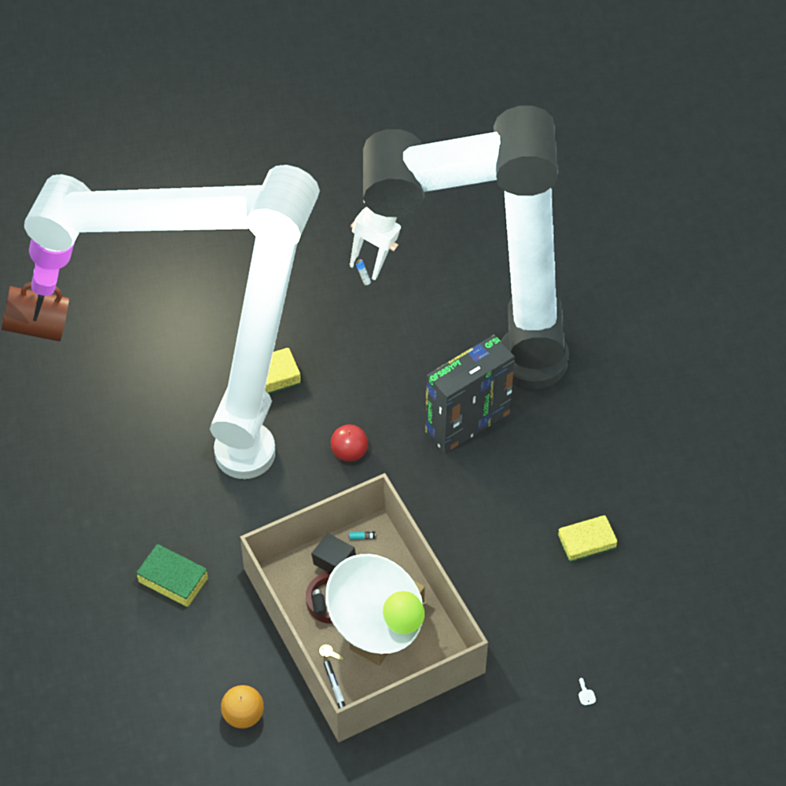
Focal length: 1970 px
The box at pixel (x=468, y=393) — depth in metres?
The box at pixel (x=468, y=393) appears at a camera distance of 3.75 metres.
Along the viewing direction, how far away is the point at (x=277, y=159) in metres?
The estimated depth of the point at (x=277, y=159) from the camera is 4.30 metres.
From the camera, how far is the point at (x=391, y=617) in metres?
In camera coordinates, the point at (x=391, y=617) has a depth of 3.51 metres.
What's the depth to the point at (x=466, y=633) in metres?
In camera coordinates, the point at (x=466, y=633) has a depth of 3.59 metres.
